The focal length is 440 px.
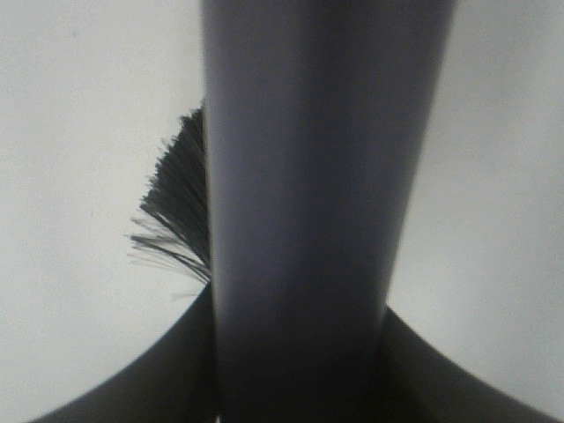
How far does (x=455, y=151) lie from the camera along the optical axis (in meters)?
0.172

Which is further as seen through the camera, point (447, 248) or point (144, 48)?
point (447, 248)

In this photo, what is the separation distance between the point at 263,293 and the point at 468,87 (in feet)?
0.411

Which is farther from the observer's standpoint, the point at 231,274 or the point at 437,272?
the point at 437,272

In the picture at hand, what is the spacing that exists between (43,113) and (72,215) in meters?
0.041

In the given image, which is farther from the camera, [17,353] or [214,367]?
[17,353]

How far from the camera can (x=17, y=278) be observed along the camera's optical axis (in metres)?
0.185

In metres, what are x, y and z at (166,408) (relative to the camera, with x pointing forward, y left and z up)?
(0.063, 0.017, -0.030)

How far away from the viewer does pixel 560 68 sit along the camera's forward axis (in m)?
0.164

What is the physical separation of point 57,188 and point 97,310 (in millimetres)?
55

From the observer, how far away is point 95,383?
0.199 metres

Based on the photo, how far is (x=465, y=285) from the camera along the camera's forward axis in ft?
0.618

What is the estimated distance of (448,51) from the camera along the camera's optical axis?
162mm

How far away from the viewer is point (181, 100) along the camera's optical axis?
16.5cm

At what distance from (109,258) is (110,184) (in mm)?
32

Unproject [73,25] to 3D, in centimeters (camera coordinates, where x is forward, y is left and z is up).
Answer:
(15.9, 7.4, 6.1)

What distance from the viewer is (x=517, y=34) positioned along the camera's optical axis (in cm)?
16.0
